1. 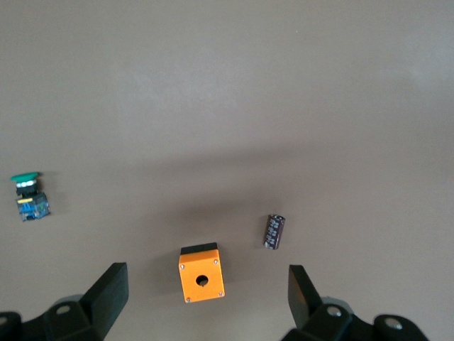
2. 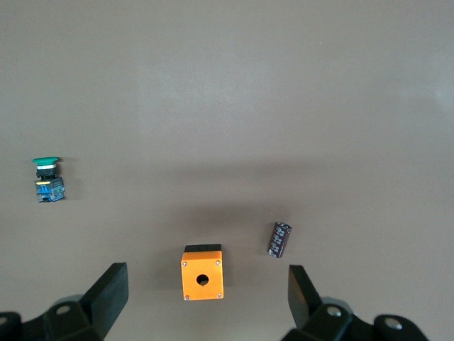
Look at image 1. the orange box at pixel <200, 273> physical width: 73 mm
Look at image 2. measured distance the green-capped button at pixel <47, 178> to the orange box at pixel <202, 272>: 320 mm
